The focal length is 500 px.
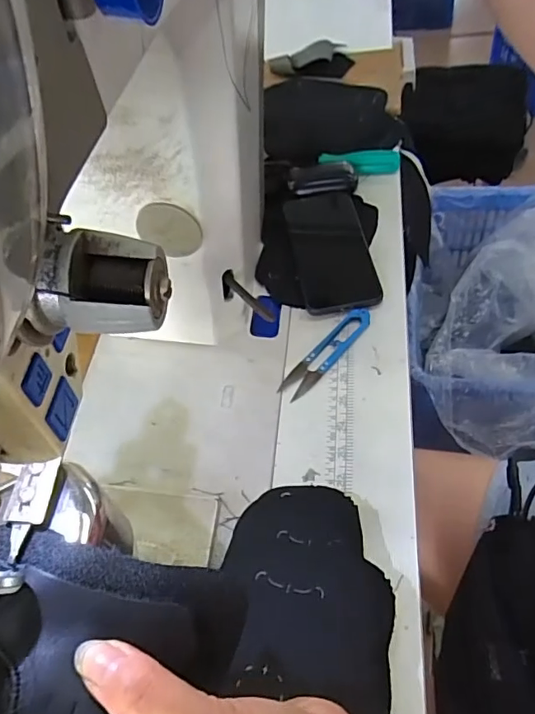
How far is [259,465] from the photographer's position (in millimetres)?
418

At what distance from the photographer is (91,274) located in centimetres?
11.0

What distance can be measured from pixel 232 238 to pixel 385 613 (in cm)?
29.1

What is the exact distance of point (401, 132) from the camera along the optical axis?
69.8cm

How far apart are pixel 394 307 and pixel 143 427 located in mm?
264

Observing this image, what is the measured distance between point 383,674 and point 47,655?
196mm

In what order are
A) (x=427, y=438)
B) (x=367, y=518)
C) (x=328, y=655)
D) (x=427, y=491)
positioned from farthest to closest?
(x=427, y=438) > (x=427, y=491) > (x=367, y=518) > (x=328, y=655)

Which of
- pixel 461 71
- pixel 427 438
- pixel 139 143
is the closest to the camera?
pixel 139 143

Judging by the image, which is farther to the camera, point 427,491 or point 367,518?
point 427,491

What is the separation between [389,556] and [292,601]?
3.62 inches

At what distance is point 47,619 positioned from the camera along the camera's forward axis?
0.192 metres

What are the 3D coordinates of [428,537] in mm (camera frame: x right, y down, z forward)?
(172, 193, 513)

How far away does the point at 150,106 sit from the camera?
1.014 feet

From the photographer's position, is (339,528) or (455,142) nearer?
(339,528)

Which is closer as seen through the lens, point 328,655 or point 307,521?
point 328,655

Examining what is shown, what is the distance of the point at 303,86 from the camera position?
2.527ft

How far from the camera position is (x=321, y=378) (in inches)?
18.10

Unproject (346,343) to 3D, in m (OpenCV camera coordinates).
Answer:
(0.077, -0.012, 0.478)

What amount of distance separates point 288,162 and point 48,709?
61.9 centimetres

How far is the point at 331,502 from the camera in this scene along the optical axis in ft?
1.182

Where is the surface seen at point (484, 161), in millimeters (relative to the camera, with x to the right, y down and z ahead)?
(560, -500, 1297)

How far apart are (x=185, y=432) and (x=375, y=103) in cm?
54.4

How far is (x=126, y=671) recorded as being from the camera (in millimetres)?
178
